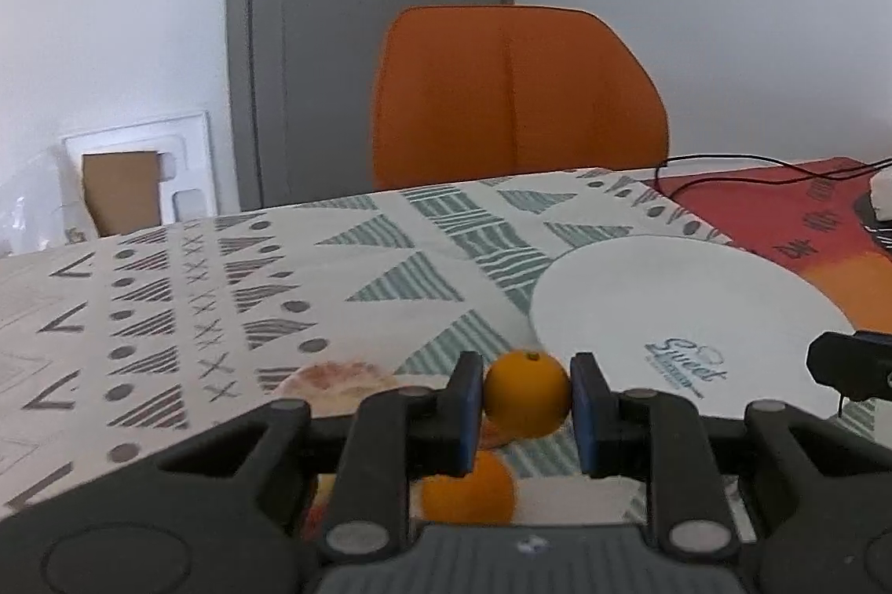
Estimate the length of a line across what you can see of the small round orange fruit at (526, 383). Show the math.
Physical size ≈ 2.1 cm
Endpoints: (526, 351), (526, 438)
Size in pixels = 438 − 351 = 87 px
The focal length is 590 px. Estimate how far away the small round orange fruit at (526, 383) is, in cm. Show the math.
Depth = focal length × physical size / size in pixels = 590 × 2.1 / 87 = 14.2 cm
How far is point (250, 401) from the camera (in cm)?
28.1
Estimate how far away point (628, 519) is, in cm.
24.1
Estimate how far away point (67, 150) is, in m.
1.237
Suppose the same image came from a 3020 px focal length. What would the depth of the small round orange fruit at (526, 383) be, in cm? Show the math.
Depth = focal length × physical size / size in pixels = 3020 × 2.1 / 87 = 72.9 cm
